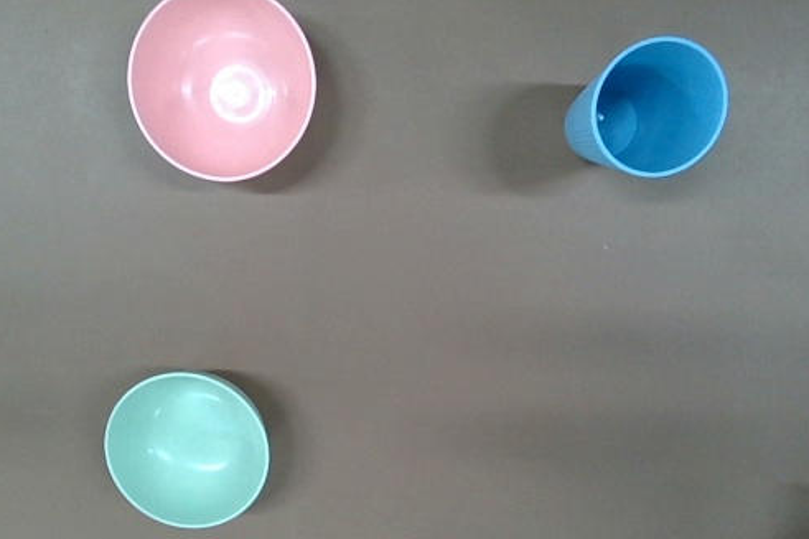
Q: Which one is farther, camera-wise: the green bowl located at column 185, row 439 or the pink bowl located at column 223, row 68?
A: green bowl
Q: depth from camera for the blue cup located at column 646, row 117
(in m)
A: 0.471
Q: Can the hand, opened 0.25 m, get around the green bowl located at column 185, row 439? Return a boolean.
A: true
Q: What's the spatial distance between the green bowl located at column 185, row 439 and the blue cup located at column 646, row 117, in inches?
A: 17.9
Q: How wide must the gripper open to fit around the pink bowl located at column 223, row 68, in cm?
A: 13.4
